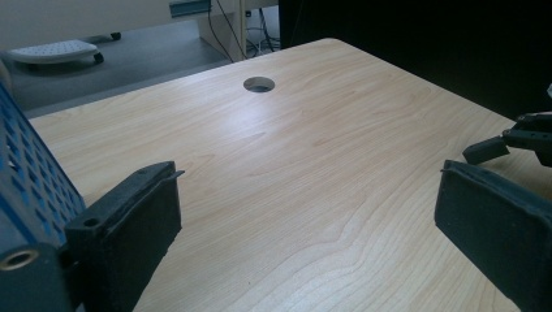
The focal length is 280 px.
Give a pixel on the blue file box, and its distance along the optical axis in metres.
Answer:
(33, 189), 0.144 metres

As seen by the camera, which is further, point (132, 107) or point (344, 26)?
point (344, 26)

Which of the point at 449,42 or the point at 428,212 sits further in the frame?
the point at 449,42

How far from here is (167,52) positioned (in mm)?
1810

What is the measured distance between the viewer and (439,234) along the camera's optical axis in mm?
262

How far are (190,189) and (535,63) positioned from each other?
3.649ft

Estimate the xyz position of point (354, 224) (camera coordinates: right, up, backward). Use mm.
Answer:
(73, -64, -266)

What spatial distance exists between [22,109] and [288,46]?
1318 mm

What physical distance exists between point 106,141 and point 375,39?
4.511 feet

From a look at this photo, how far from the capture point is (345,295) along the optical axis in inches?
8.61

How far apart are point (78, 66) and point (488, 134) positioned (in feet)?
6.400

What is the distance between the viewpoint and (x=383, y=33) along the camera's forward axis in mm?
1332

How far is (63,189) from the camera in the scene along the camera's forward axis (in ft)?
0.672

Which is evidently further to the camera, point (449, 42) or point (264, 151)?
point (449, 42)

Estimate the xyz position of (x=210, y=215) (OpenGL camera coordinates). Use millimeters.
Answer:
(-63, -56, -267)

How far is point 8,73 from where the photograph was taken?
151.0cm

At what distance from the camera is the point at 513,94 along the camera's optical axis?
0.944 meters

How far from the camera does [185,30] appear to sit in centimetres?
207.7
